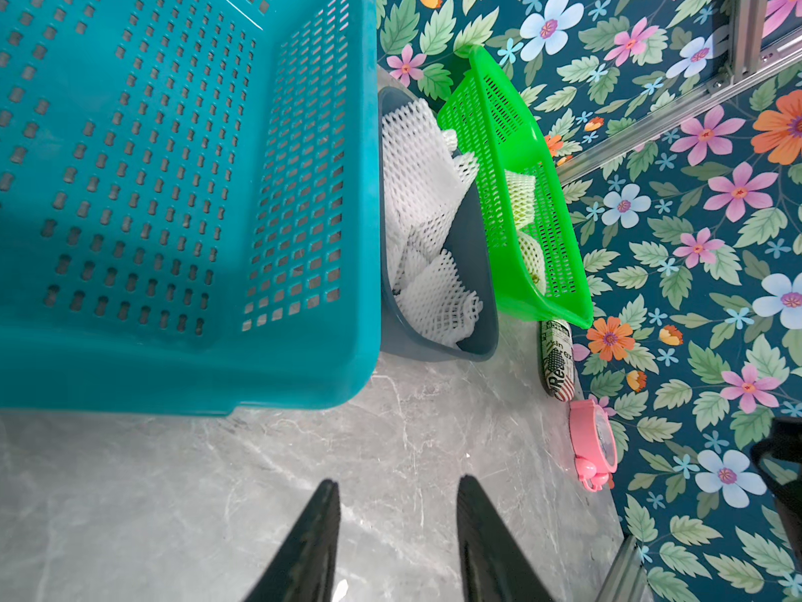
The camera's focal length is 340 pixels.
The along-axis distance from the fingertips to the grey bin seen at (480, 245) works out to 30.2 centimetres.
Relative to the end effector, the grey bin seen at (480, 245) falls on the right.
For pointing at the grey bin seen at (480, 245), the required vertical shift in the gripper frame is down.
